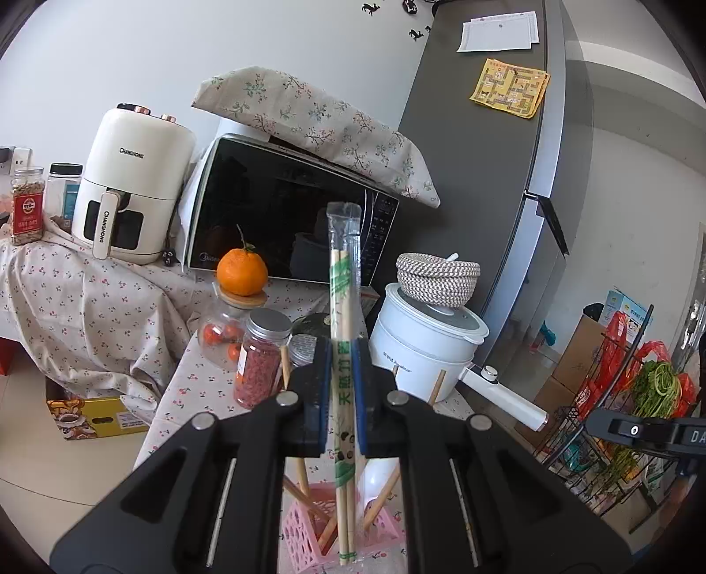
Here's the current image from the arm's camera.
Along the depth axis, the spot at [481, 237] lies beyond the spot at [309, 394] by 56.0 cm.
Measured from the camera, the spot at [162, 261] is 49.0 cm away.
The actual distance between the spot at [415, 258] and the spot at [426, 267] is close to 4.9 cm.
The spot at [415, 258] sits 51.4 cm from the camera.
Judging by eye, the spot at [426, 267] is 46.9 cm from the camera.
From the lens, the spot at [245, 184] is about 43.9 cm away.
Measured from the camera, the spot at [394, 349] is 47.7 cm away.
